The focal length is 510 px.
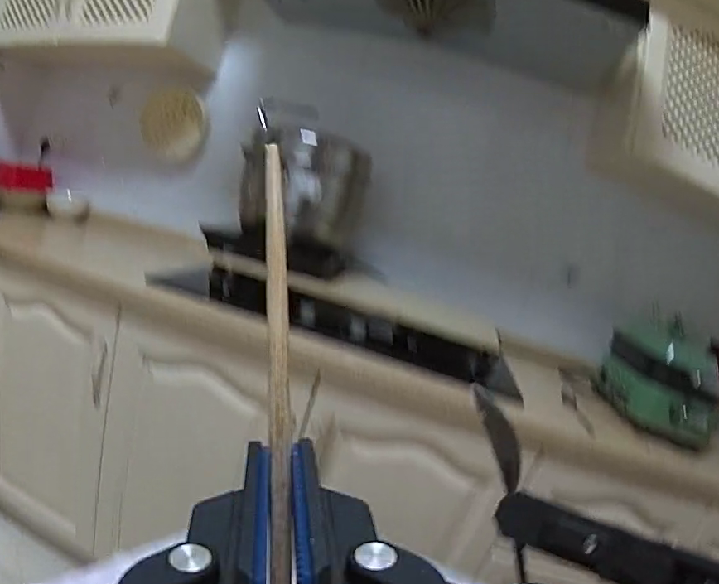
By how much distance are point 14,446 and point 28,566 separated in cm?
32.2

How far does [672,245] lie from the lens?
1.241m

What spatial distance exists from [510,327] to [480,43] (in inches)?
29.70

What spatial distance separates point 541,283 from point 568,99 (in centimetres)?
51.1

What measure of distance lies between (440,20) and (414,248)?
600 millimetres

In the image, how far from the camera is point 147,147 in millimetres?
1417

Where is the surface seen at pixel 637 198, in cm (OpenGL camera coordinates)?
(77.6, 26.5, -124.6)

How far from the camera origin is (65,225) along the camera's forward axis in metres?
1.314

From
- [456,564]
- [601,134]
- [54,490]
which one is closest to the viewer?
[456,564]

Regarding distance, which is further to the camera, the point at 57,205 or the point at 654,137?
the point at 57,205

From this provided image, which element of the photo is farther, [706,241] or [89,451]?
[706,241]

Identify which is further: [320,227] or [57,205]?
[57,205]

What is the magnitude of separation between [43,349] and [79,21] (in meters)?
0.909

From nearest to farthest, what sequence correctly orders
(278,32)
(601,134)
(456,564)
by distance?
1. (456,564)
2. (601,134)
3. (278,32)

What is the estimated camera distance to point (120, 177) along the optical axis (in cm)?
147.8

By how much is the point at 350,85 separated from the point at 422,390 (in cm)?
90.7

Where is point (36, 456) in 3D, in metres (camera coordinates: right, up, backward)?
(-0.757, -0.387, -0.989)

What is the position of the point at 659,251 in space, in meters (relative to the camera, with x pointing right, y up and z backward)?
(0.848, 0.126, -1.251)

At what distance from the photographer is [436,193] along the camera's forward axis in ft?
4.398

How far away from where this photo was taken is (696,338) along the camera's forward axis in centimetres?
125.3

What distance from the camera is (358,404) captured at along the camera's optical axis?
0.836 meters

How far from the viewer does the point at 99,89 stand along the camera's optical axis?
1450mm

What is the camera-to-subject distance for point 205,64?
4.271ft
